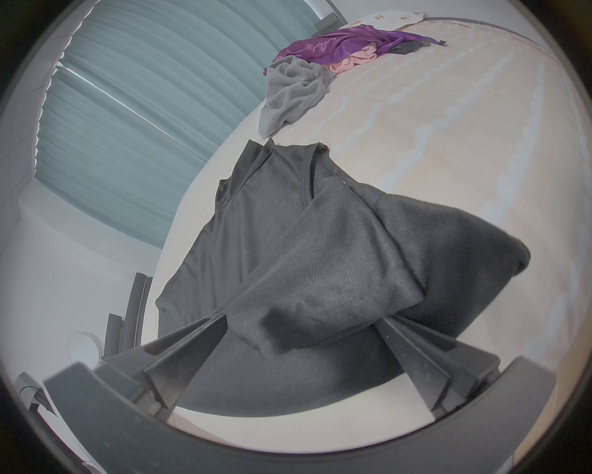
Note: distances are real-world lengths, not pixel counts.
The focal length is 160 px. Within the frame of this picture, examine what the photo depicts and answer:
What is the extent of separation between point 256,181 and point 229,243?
10.9cm

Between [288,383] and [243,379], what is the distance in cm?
5.5

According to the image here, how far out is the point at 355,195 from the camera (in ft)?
0.338

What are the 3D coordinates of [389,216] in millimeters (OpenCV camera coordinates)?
(55, -12, 85)

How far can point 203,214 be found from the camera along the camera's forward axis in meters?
0.412

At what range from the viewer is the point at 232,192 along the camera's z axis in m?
0.296

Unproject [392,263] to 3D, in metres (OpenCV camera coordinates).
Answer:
(0.051, 0.014, 0.075)

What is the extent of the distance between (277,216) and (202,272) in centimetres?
17.5

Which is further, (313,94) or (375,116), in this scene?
(313,94)

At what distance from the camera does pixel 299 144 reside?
22.6 centimetres

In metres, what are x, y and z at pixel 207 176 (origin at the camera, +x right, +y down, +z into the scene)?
(-0.414, -0.285, 0.662)

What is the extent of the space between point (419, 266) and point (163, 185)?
84.97 inches

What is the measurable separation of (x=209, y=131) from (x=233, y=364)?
1.690 metres

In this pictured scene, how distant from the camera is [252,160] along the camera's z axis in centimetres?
28.7

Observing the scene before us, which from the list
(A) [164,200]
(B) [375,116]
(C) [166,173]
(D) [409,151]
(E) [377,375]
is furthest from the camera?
(A) [164,200]

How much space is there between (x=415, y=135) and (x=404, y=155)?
28 mm

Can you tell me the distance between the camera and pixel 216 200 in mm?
330

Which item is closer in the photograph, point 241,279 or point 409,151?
point 409,151

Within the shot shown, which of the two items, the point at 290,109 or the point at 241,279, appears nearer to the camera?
the point at 241,279

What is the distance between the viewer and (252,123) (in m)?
0.555

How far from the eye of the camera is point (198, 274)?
254mm

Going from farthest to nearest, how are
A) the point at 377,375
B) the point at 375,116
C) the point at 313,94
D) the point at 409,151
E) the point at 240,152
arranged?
1. the point at 240,152
2. the point at 313,94
3. the point at 375,116
4. the point at 409,151
5. the point at 377,375

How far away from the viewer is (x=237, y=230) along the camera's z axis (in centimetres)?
22.4
